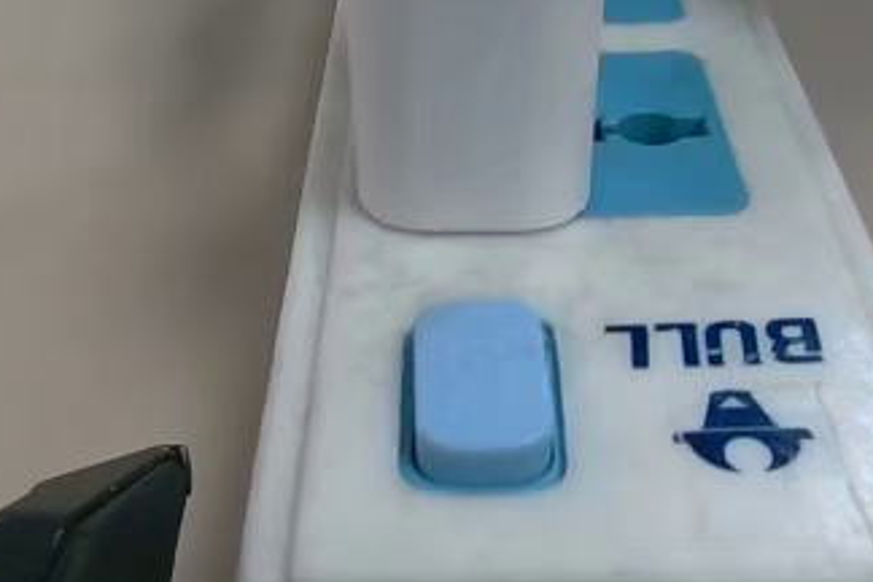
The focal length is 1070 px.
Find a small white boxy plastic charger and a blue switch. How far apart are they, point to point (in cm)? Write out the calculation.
Small white boxy plastic charger: at (623, 513), depth ≈ 7.7 cm
Blue switch: at (478, 365), depth ≈ 8.3 cm
Difference in the image plane ≈ 1.5 cm
Depth difference = 8.3 - 7.7 = 0.6 cm
Total distance = sqrt(difference in the image plane^2 + depth difference^2) = sqrt(1.5^2 + 0.6^2) = 1.6 cm
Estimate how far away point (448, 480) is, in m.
0.079
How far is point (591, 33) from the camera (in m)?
0.093
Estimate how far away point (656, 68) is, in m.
0.123
